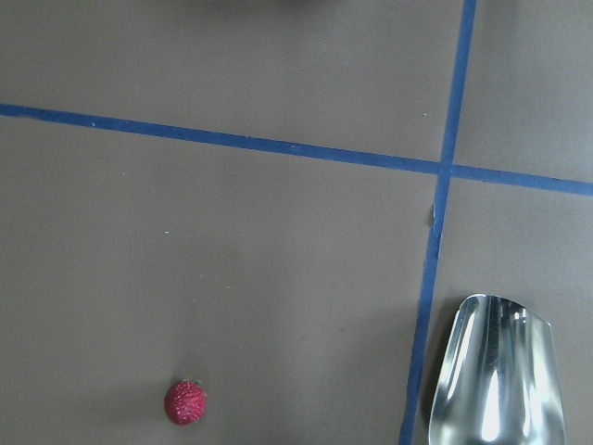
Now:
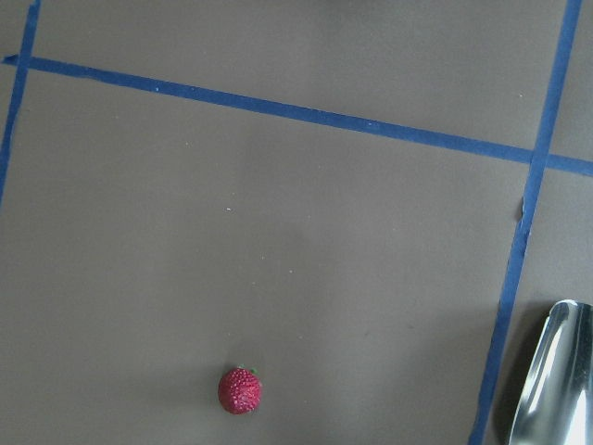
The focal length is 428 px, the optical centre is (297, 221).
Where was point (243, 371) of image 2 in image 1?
[187, 383]
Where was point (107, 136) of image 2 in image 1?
[48, 170]
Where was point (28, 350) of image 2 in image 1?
out of view
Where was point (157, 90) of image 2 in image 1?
[93, 125]
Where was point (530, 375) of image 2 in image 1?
[446, 364]
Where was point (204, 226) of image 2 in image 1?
[145, 250]
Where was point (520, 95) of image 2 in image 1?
[424, 114]
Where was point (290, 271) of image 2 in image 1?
[229, 286]
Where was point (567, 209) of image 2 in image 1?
[472, 213]
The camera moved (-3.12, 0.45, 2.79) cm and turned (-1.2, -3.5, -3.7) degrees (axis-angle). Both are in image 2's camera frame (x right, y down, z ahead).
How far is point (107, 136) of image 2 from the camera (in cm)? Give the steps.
Match in image 1: (48, 170)
Lens distortion: small
Corrected for the turn = (48, 170) rotated by (1.2, 3.5, 3.7) degrees = (85, 148)
Shift in x = 85 - 107 = -22 px
Pixels from centre = 85 - 297 = -212 px
Depth = (focal length * move right - pixels from centre * move ahead) / shift = (428 * (-3.12) - (-212) * 2.79) / (-22) = (-1335.36 - (-591.48)) / (-22) = -743.88 / (-22) = 33.8 cm
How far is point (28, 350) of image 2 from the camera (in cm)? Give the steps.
Match in image 1: out of view, so can't triangulate
Estimated depth ~ 33.8 cm
